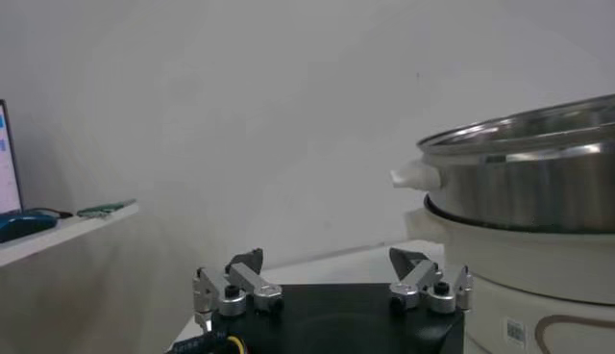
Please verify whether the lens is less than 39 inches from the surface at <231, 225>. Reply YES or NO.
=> YES
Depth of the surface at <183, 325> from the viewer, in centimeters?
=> approx. 73 centimeters
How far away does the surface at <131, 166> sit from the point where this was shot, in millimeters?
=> approx. 695 millimeters
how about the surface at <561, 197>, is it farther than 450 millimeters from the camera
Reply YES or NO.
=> NO
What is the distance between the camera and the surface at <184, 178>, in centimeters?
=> approx. 69 centimeters
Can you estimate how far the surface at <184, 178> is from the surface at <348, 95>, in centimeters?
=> approx. 39 centimeters
